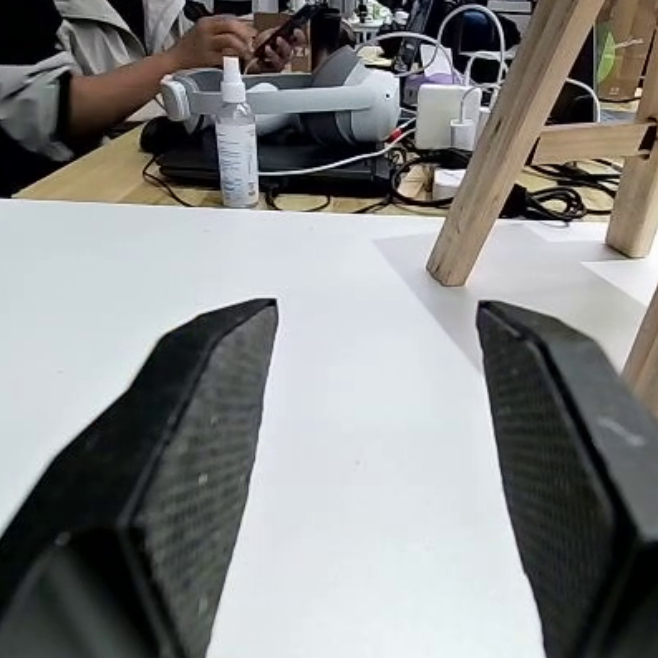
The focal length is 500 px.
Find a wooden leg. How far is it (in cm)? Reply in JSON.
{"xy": [567, 12], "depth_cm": 27.5}
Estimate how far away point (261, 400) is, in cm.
9.1
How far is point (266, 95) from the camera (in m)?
0.581
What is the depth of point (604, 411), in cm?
6.0
